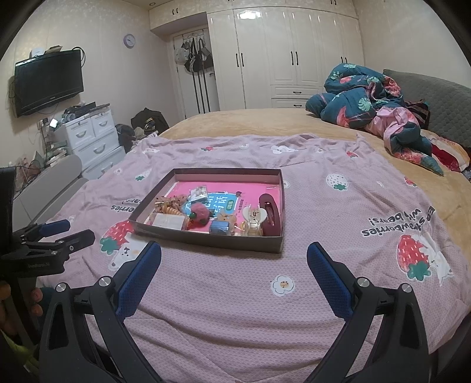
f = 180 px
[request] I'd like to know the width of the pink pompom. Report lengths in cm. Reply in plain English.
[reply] It measures about 3.8 cm.
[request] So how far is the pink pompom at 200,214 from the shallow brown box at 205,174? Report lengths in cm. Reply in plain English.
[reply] Approximately 17.3 cm.
